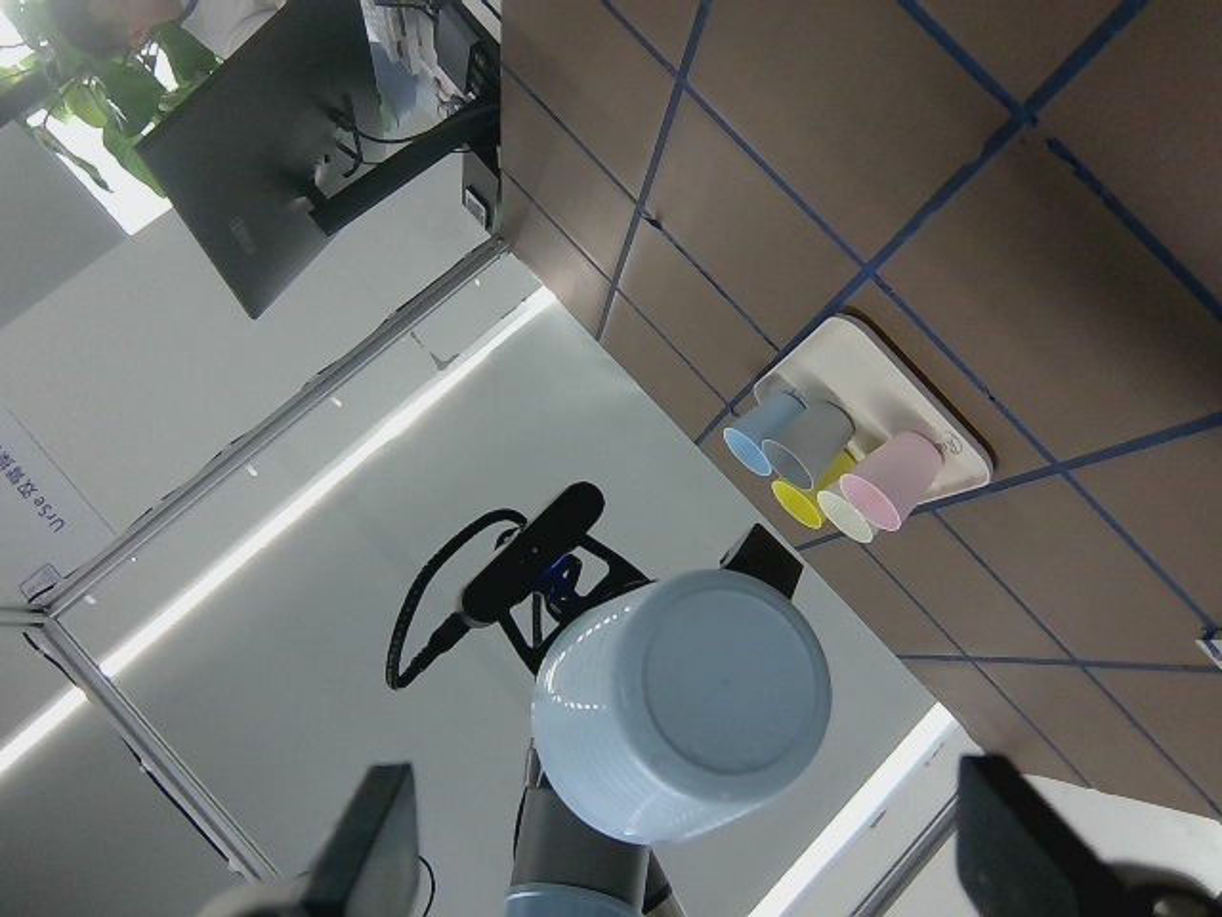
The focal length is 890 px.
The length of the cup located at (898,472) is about 98mm.
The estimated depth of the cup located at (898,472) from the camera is 893mm.
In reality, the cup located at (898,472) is 67mm wide.
